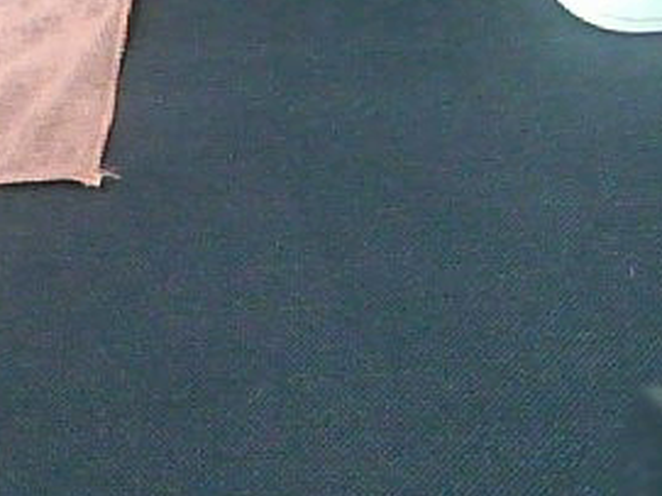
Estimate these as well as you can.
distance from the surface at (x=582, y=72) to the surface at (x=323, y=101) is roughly 9.7 cm
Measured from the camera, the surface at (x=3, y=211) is 43.0 cm away.
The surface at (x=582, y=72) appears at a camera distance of 46.1 cm.
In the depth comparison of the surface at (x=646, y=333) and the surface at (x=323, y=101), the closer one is the surface at (x=646, y=333).
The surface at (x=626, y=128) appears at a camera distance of 44.5 cm.
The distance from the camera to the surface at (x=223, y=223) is 42.5 cm.
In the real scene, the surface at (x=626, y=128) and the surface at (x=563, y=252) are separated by 6.1 cm, point to point.
